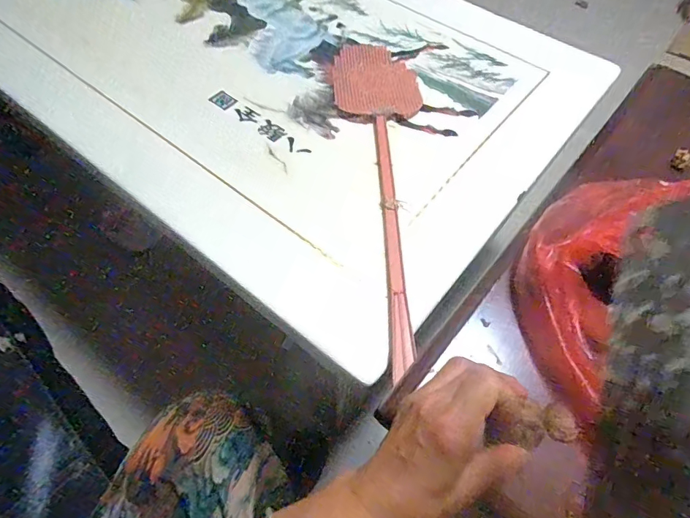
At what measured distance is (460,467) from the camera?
26.6cm

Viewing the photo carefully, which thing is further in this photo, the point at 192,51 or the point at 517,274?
the point at 192,51

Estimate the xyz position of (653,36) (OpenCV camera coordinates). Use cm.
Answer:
(108.2, -77.9, 154.7)

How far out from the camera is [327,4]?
28.99 inches

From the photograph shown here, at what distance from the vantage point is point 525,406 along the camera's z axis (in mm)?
304

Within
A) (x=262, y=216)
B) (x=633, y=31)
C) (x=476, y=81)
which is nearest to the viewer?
(x=262, y=216)

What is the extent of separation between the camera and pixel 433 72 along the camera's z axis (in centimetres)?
64.8

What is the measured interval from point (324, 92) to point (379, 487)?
51.1cm

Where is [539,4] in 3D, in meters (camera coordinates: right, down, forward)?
(0.741, -0.968, 1.675)

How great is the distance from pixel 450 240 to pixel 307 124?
9.75 inches

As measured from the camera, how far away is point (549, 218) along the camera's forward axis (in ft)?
1.258

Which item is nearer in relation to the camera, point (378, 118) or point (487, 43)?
point (378, 118)

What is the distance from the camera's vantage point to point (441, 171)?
550 millimetres

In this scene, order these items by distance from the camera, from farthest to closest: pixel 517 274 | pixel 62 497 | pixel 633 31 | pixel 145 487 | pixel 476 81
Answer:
pixel 633 31 → pixel 476 81 → pixel 62 497 → pixel 517 274 → pixel 145 487

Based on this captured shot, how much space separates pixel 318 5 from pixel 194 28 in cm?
20.5

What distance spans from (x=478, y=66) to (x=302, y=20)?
28.8 centimetres

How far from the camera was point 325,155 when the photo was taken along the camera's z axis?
0.568m

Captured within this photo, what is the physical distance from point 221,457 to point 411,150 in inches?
15.96

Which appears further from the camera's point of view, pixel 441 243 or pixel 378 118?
pixel 378 118

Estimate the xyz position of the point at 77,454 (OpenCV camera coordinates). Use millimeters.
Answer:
(-279, 204, 461)

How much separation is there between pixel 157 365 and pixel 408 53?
56.3cm

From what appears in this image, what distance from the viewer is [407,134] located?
57.5 centimetres

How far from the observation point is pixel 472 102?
61.7 cm
